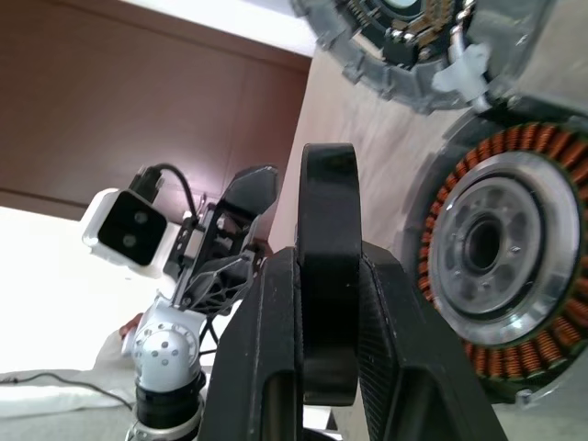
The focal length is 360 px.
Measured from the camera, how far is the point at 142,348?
311 millimetres

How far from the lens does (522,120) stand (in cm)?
13.7

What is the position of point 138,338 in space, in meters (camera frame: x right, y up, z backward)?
(-0.130, -0.102, -0.312)

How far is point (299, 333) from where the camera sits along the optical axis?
64 mm

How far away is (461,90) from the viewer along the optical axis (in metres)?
0.136

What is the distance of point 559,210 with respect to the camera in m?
0.116

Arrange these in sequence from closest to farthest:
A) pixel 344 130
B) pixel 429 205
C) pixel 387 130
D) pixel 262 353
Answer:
pixel 262 353 → pixel 429 205 → pixel 387 130 → pixel 344 130

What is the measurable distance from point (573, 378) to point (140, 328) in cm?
30.5

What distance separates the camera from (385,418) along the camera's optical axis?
0.064m

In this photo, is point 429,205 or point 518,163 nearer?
point 518,163

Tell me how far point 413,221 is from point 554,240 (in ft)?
0.303

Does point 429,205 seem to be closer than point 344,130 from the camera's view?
Yes

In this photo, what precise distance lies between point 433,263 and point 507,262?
4.8cm

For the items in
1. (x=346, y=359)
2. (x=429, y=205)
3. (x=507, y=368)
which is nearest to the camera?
(x=346, y=359)

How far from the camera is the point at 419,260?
19.8 centimetres

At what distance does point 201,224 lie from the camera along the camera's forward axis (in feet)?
0.833

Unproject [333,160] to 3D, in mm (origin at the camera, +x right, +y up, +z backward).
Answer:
(12, 16, -99)

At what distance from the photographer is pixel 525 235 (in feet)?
0.422

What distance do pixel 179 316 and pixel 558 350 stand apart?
0.265 m

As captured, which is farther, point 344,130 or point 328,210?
point 344,130

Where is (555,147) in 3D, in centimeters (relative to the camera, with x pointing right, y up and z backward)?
(8.8, 2.4, -11.9)

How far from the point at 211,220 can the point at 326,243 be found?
0.180 meters

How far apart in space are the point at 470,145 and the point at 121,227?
0.676 ft
